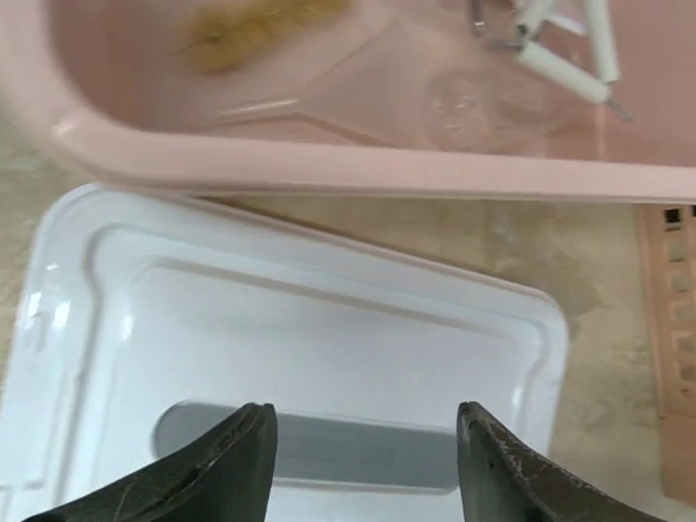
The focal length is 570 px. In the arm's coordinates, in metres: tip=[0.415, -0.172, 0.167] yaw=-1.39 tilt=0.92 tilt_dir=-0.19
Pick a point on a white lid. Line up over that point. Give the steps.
White lid: at (217, 307)
Going straight down, the gripper lands at: (247, 370)
Offset right in the picture ≈ -0.016 m
Offset up in the picture ≈ 0.031 m
Picture right, in the arm's axes = (cos(yaw), sin(yaw)) = (cos(-1.39), sin(-1.39)) = (0.180, -0.984)
Picture up, in the arm's axes = (-sin(yaw), cos(yaw)) = (0.984, 0.180)
Move = offset right · picture right + offset up · picture up = -0.016 · (0.180, -0.984) + 0.031 · (0.984, 0.180) = (0.028, 0.021) m
Goal = tip + move = (0.415, -0.172) + (0.028, 0.021) = (0.443, -0.151) m
Length of the move = √(0.028² + 0.021²) = 0.035 m
Lined up before the move (within 0.02 m)? 0.035 ≥ 0.02, so no
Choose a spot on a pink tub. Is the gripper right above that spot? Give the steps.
Pink tub: at (318, 121)
Going straight down, the gripper lands at: (247, 370)
Offset right in the picture ≈ 0.031 m
Offset up in the picture ≈ 0.127 m
Picture right, in the arm's axes = (cos(yaw), sin(yaw)) = (cos(-1.39), sin(-1.39)) = (0.180, -0.984)
Picture up, in the arm's axes = (-sin(yaw), cos(yaw)) = (0.984, 0.180)
Move = offset right · picture right + offset up · picture up = 0.031 · (0.180, -0.984) + 0.127 · (0.984, 0.180) = (0.131, -0.008) m
Goal = tip + move = (0.415, -0.172) + (0.131, -0.008) = (0.546, -0.180) m
Length of the move = √(0.131² + (-0.008)²) = 0.131 m
Lined up (within 0.02 m)? 0.131 ≥ 0.02, so no
